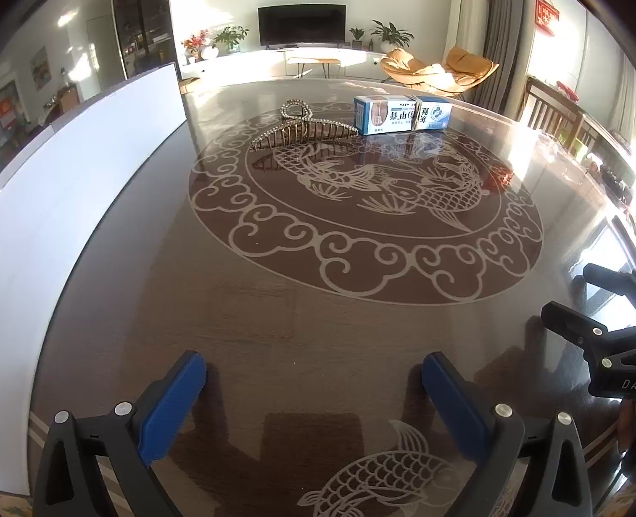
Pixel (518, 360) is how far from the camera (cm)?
Roughly 10.1 cm from the viewpoint.

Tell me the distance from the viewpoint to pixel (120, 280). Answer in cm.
I'd say 13.0 cm.

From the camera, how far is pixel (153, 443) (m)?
Close to 0.049 m.

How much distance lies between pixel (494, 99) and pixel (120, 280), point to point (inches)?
About 112.4 in, straight-line.

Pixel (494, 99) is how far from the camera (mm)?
Pixel (494, 99) sits about 1674 mm away.

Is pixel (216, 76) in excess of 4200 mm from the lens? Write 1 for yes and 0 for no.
0

